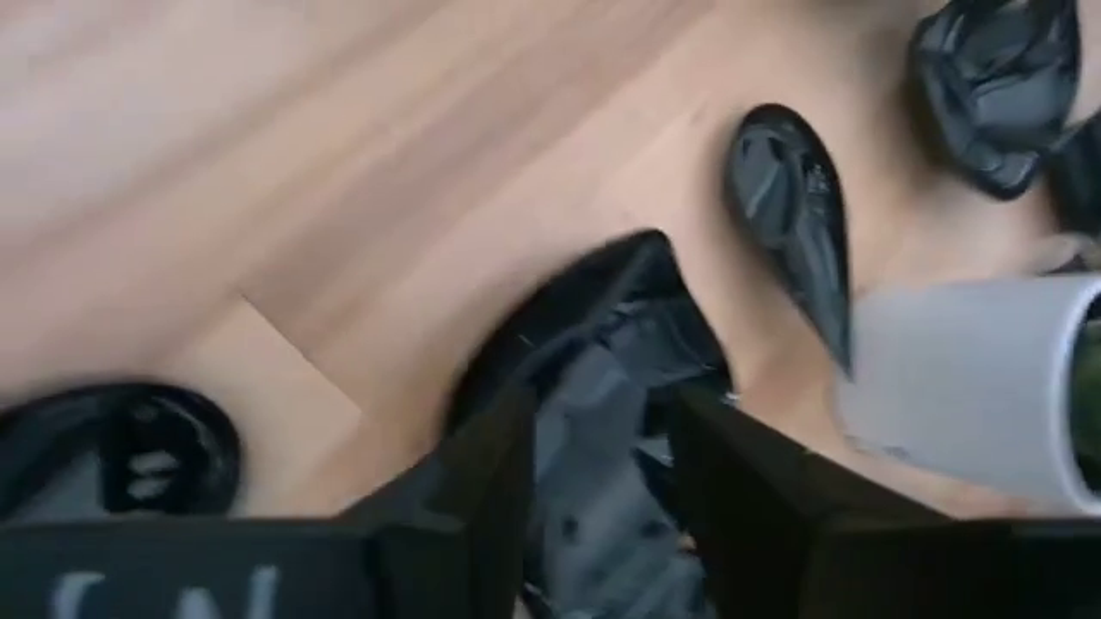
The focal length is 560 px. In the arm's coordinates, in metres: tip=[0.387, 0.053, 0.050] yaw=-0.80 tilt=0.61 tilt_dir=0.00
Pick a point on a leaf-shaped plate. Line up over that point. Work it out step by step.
Leaf-shaped plate: pixel (602, 327)
Going straight down, the gripper lands at: (545, 402)
Offset right in the image ~ 0.015 m
Offset up in the image ~ 0.018 m
Image right, in the arm's axes = (cos(yaw), sin(yaw)) = (cos(-0.80), sin(-0.80)) = (0.697, -0.717)
Image up, in the arm's axes = (-sin(yaw), cos(yaw)) = (0.717, 0.697)
Move = offset right * image right + offset up * image up = 0.015 * (0.697, -0.717) + 0.018 * (0.717, 0.697) = (0.023, 0.002) m
Target = tip + move = (0.387, 0.053) + (0.023, 0.002) = (0.410, 0.055) m
Length of the move = sqrt(0.023**2 + 0.002**2) = 0.023 m
Lined up before the move (within 0.02 m)? 0.023 >= 0.02, so no
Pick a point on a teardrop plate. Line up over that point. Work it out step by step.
Teardrop plate: pixel (792, 207)
Going straight down, the gripper lands at: (545, 402)
Offset right in the image ~ 0.099 m
Offset up in the image ~ 0.063 m
Image right, in the arm's axes = (cos(yaw), sin(yaw)) = (cos(-0.80), sin(-0.80)) = (0.697, -0.717)
Image up, in the arm's axes = (-sin(yaw), cos(yaw)) = (0.717, 0.697)
Move = offset right * image right + offset up * image up = 0.099 * (0.697, -0.717) + 0.063 * (0.717, 0.697) = (0.114, -0.027) m
Target = tip + move = (0.387, 0.053) + (0.114, -0.027) = (0.501, 0.026) m
Length of the move = sqrt(0.114**2 + (-0.027)**2) = 0.117 m
Lined up before the move (within 0.02 m)? 0.117 >= 0.02, so no
